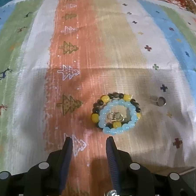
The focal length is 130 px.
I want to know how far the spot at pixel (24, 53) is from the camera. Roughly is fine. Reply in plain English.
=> It's roughly 261 mm from the lens.
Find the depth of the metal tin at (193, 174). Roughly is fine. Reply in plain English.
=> It's 137 mm away.
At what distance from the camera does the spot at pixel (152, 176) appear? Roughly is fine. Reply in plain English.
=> The spot at pixel (152, 176) sits about 70 mm away.
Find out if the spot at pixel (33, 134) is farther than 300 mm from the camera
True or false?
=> false
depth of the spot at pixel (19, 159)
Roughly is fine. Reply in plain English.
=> Somewhere near 168 mm.
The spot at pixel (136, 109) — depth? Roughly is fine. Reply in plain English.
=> I'd say 231 mm.
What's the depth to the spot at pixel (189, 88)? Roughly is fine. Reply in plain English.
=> I'd say 269 mm.
